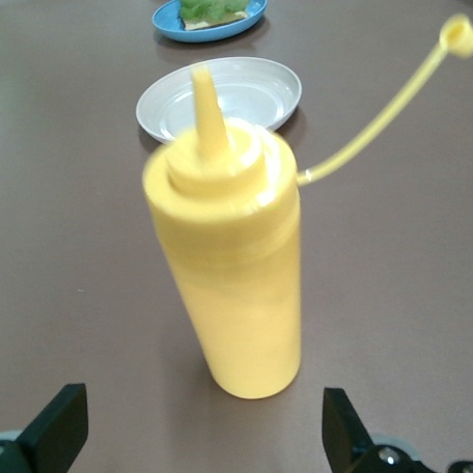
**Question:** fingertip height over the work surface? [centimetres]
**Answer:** 9.8cm

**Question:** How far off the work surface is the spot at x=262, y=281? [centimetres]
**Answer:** 12.4cm

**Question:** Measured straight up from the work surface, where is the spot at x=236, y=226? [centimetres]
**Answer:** 15.8cm

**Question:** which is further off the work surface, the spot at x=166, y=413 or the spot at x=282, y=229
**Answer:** the spot at x=282, y=229

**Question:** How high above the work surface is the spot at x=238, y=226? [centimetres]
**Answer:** 15.7cm

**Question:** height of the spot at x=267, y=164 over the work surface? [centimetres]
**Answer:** 16.7cm

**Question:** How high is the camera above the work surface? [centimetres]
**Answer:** 25.8cm

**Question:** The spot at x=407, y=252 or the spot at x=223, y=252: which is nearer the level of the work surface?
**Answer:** the spot at x=407, y=252

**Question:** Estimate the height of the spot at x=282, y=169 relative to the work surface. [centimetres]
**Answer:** 16.4cm

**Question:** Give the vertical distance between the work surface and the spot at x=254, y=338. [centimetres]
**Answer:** 8.0cm

